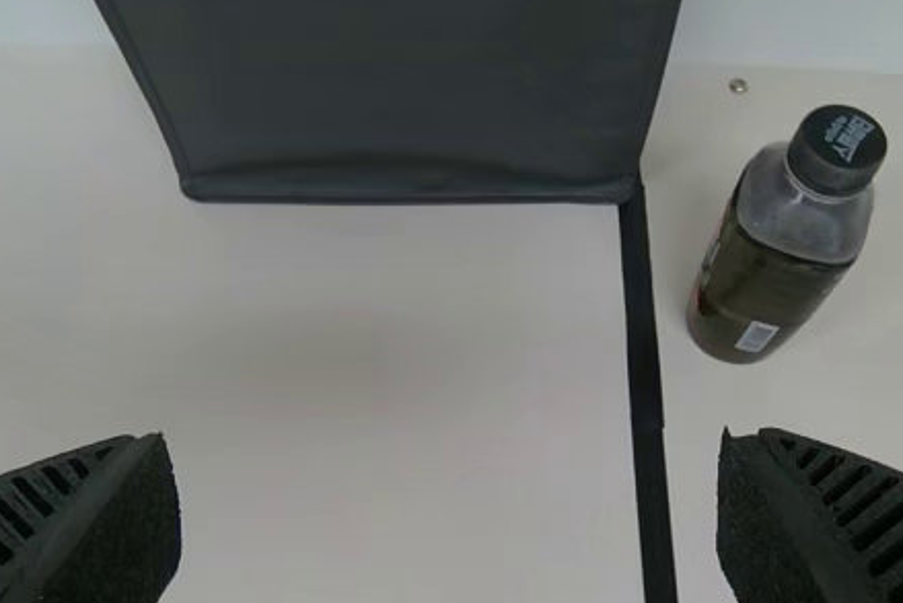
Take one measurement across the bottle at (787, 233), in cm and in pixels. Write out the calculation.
Real span ≈ 6.4 cm
Endpoints: (729, 207), (851, 262)
Span in pixels = √((851 - 729)² + (262 - 207)²) = 134 px
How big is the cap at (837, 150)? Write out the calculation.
Real span ≈ 4.2 cm
Endpoints: (813, 190), (861, 111)
Span in pixels = √((861 - 813)² + (190 - 111)²) = 92 px
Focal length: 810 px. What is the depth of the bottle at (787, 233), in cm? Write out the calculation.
Distance from the camera = focal length × real span / span in pixels = 810 × 6.4 / 134 = 38.7 cm
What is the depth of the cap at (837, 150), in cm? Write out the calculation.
Distance from the camera = focal length × real span / span in pixels = 810 × 4.2 / 92 = 37.0 cm
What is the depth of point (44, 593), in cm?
8.0
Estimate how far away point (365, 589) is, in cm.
42.6
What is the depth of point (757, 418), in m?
0.478
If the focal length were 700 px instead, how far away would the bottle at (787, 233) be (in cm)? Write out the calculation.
Distance from the camera = focal length × real span / span in pixels = 700 × 6.4 / 134 = 33.4 cm
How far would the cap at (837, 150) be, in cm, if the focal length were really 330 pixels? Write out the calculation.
Distance from the camera = focal length × real span / span in pixels = 330 × 4.2 / 92 = 15.1 cm
